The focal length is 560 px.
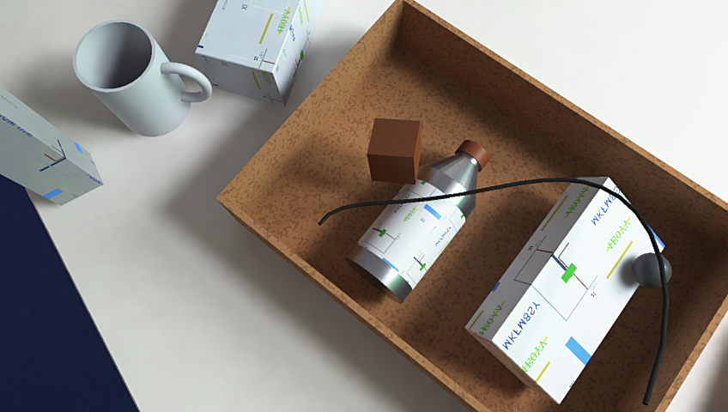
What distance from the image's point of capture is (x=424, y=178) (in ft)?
1.603

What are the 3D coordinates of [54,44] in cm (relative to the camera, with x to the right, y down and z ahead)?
(-33.9, -17.7, 61.1)

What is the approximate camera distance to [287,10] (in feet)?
1.748

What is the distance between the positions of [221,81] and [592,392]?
457mm

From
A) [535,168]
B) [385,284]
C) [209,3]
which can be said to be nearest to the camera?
[385,284]

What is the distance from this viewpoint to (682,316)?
487 millimetres

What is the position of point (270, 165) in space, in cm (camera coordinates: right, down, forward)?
(-8.5, -3.7, 51.2)

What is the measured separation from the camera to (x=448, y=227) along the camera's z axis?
18.96 inches

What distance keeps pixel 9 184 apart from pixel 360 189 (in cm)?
141.1

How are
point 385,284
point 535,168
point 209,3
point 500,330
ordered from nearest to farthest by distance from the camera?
point 500,330 < point 385,284 < point 535,168 < point 209,3

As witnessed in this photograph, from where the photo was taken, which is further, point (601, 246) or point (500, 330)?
point (601, 246)

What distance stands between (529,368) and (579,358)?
5.1 centimetres

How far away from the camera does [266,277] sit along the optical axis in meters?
0.530

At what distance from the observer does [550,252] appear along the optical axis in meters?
0.449

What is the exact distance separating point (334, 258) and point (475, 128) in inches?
7.62

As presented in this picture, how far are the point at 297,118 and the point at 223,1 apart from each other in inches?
5.84

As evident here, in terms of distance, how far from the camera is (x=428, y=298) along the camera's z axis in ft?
1.694

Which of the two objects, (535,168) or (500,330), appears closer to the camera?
(500,330)

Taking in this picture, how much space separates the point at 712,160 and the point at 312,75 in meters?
0.410

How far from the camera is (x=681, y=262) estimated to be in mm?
519

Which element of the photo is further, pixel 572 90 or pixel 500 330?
pixel 572 90

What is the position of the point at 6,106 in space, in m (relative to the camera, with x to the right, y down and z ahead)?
(-0.273, -0.076, 0.426)

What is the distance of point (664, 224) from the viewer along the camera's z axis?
0.530m
